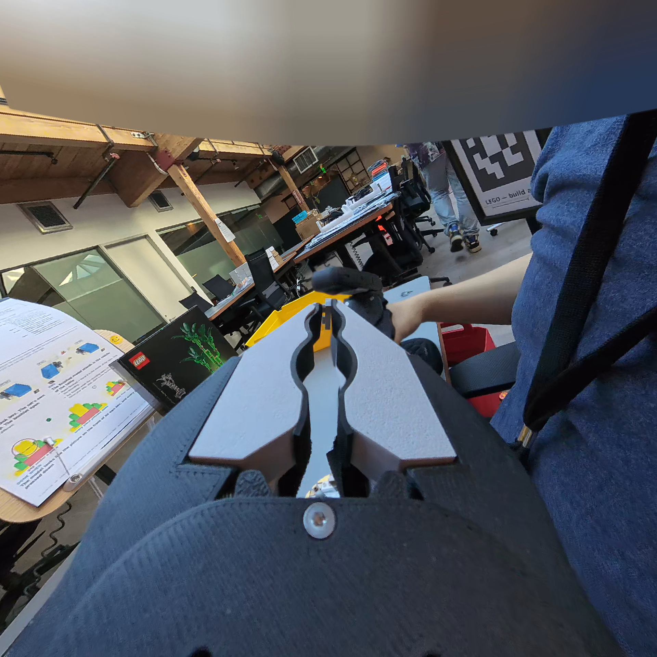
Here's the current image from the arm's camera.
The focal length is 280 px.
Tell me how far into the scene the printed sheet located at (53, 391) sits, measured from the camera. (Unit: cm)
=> 52.4 cm
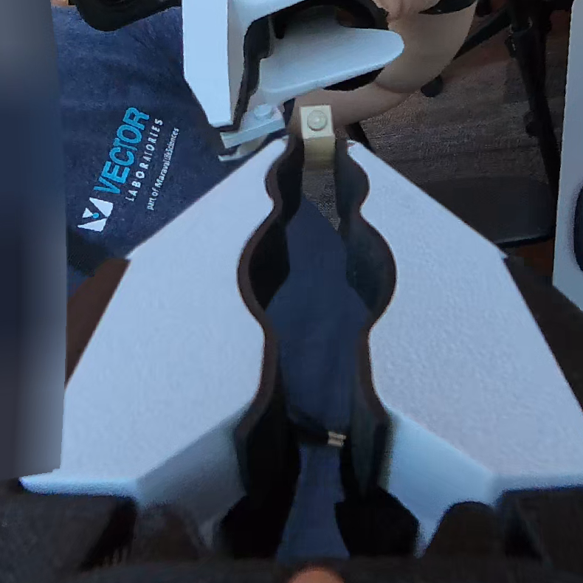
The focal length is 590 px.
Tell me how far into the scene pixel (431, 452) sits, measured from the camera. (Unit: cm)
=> 7.1 cm
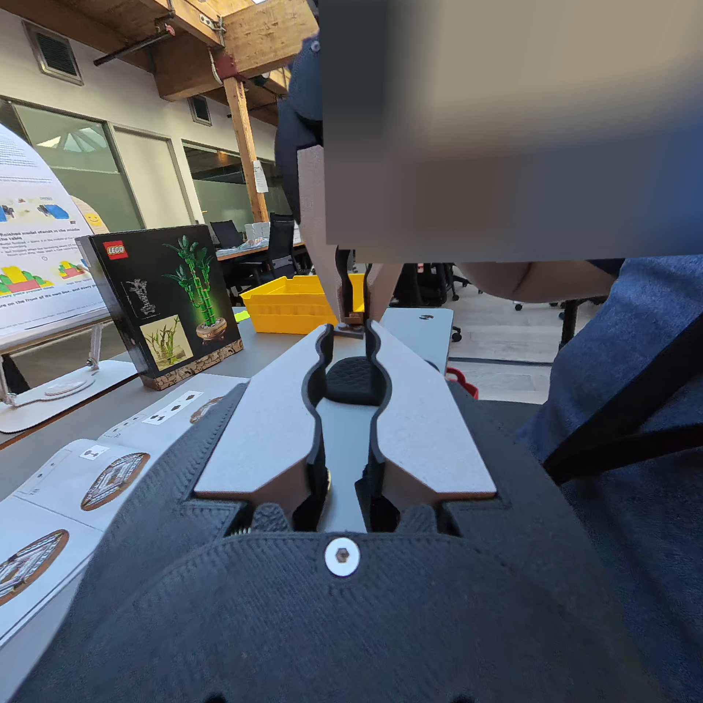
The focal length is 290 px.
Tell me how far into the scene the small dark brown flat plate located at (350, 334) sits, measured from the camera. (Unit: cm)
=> 16.2 cm
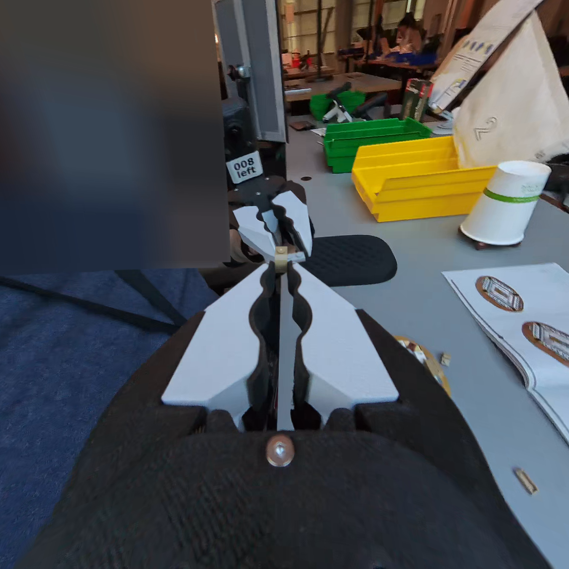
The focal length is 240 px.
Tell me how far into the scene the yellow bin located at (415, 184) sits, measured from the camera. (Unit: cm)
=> 45.8 cm
